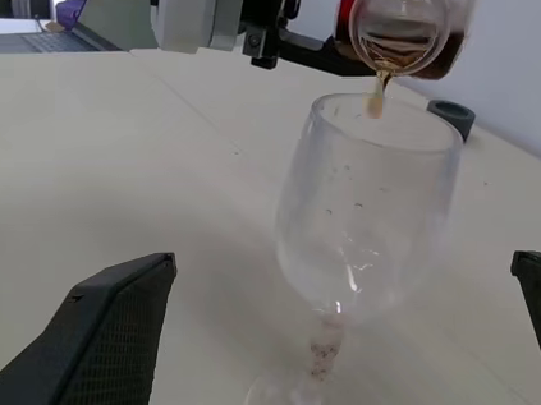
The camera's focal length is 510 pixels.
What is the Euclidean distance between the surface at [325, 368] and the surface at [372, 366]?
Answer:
Approximately 71 mm.
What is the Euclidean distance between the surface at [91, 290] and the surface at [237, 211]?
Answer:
Approximately 350 mm.
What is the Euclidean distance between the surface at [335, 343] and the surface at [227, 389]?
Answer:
Approximately 80 mm.
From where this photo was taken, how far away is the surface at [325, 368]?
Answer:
244 mm or so.
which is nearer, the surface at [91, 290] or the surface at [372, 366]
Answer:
The closer one is the surface at [91, 290].
